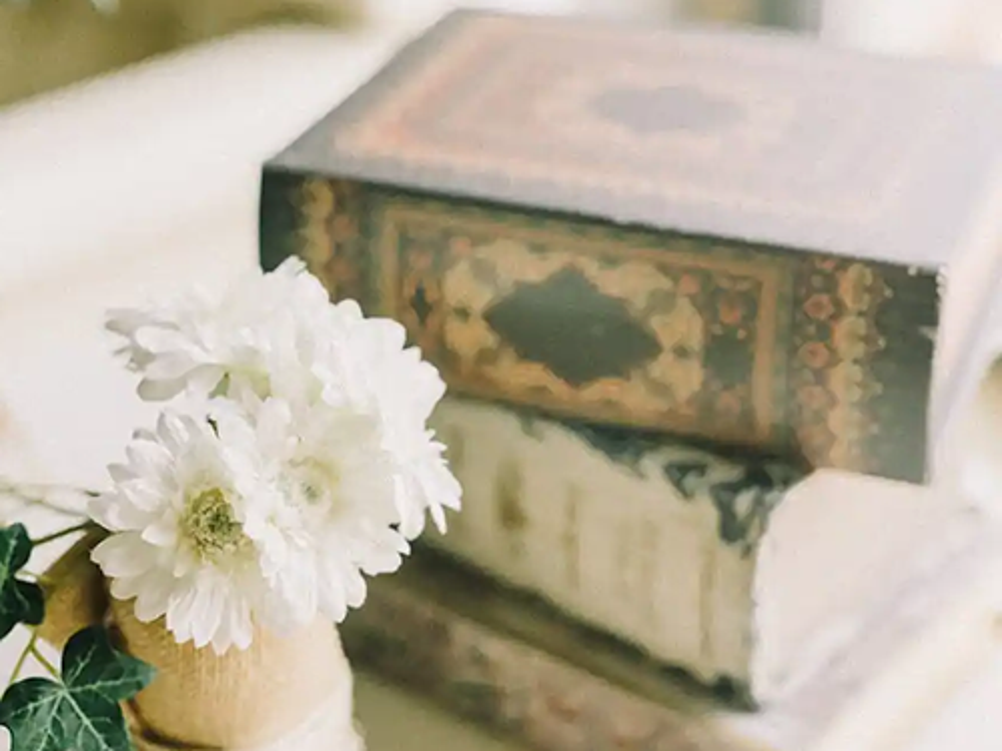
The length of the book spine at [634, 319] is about 196 millimeters.
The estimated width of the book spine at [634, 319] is 55 millimeters.
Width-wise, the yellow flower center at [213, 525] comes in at 16 millimeters.
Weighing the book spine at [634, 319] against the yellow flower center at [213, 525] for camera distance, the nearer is the yellow flower center.
